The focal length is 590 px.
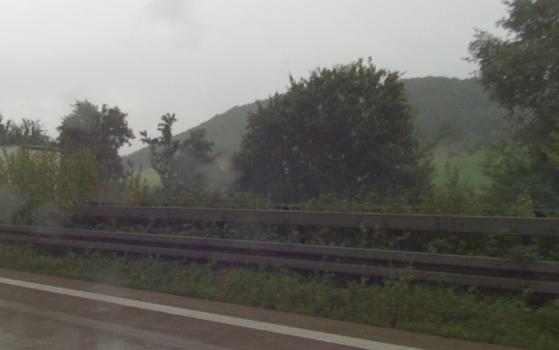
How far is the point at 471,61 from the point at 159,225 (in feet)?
89.1

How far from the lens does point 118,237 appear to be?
9538 millimetres

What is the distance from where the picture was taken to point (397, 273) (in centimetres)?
708

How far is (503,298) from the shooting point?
6.55 metres

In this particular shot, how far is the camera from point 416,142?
125 ft

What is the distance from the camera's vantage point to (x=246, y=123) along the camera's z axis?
38.0 m

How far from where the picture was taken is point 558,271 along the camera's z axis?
6330 mm

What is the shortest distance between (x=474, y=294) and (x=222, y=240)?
10.9 ft

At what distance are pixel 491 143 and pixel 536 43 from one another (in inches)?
233

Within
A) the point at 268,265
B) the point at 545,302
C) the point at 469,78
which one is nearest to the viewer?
the point at 545,302

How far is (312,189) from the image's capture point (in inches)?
1438

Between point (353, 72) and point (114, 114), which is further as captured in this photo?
point (114, 114)

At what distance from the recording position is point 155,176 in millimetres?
9506

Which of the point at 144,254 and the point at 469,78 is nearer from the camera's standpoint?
the point at 144,254

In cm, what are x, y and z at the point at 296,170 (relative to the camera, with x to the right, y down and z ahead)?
(87, -24, 3597)

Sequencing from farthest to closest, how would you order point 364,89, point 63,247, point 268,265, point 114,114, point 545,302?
1. point 114,114
2. point 364,89
3. point 63,247
4. point 268,265
5. point 545,302

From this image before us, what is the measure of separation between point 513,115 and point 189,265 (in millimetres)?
28661

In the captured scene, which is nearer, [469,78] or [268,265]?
[268,265]

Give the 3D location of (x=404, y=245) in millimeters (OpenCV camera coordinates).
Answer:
(1445, 818, 7524)

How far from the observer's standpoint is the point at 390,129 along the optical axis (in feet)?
106

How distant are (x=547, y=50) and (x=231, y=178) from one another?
698 inches

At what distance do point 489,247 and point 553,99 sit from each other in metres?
28.7

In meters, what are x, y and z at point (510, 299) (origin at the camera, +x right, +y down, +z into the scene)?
(2.27, 1.22, 6.55)
